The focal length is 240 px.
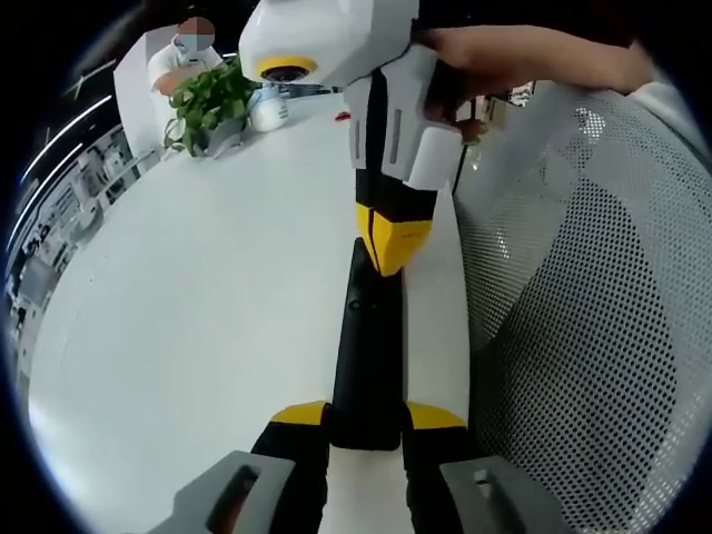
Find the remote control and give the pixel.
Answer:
[366, 355]

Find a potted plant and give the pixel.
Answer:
(210, 100)

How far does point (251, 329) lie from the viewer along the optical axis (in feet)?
0.51

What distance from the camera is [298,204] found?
0.25m

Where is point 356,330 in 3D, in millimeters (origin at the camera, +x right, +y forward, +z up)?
(-7, 133, -27)

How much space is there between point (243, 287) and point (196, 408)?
0.11 metres

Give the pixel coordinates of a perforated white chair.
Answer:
[590,335]

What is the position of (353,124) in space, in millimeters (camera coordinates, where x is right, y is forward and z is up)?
(-9, 118, 97)

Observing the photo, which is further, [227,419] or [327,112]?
[327,112]

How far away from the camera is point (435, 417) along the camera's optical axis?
8.5 centimetres

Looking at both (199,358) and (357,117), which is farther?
(199,358)

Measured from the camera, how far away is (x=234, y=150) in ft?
1.40

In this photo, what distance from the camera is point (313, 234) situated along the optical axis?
216mm

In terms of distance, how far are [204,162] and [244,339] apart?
525 mm

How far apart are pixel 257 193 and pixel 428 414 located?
31.6cm

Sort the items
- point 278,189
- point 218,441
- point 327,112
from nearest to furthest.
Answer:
point 218,441
point 278,189
point 327,112

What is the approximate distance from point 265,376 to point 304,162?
31.8 centimetres

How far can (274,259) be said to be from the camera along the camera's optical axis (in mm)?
198

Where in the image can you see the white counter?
(200, 323)

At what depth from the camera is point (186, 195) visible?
31.1 centimetres

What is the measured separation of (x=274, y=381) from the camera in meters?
0.13
